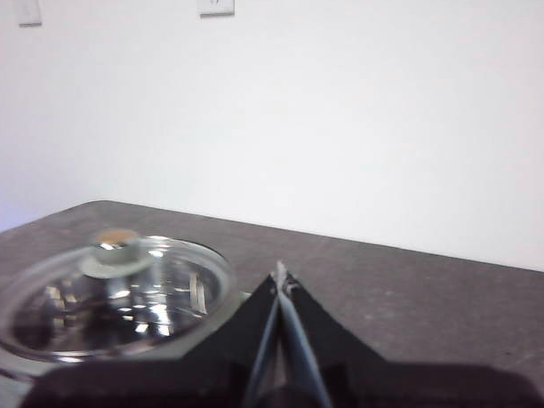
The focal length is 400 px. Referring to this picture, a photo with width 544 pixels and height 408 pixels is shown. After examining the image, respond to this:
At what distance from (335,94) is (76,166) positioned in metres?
0.76

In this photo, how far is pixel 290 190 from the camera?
2.938 ft

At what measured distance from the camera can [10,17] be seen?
103.1 centimetres

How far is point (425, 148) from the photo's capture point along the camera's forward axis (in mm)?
745

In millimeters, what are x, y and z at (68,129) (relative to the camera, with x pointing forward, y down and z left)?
(1087, -199, 541)

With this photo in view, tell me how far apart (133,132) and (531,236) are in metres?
0.90

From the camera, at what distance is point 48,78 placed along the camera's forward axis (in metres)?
1.05

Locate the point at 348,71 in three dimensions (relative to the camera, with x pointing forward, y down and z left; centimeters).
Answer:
(75.5, -25.0, -14.5)

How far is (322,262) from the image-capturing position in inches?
30.31

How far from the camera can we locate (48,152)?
114.2cm

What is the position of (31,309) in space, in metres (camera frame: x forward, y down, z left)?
(0.429, 0.111, 0.253)

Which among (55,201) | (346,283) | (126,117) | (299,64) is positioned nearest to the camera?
(346,283)

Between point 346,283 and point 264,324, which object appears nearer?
point 264,324

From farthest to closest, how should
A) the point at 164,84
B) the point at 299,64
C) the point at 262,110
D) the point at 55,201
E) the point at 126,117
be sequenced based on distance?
the point at 55,201 → the point at 126,117 → the point at 164,84 → the point at 262,110 → the point at 299,64

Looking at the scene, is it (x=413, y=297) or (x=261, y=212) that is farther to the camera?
(x=261, y=212)

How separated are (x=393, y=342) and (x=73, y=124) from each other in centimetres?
95.7

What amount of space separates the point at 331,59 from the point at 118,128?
57.1 centimetres

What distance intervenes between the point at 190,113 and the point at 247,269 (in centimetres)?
40.4

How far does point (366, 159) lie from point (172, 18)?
507 millimetres

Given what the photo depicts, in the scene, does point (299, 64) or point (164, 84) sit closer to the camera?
point (299, 64)

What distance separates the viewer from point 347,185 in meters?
0.84

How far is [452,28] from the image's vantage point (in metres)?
0.66

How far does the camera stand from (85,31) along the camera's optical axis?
959mm
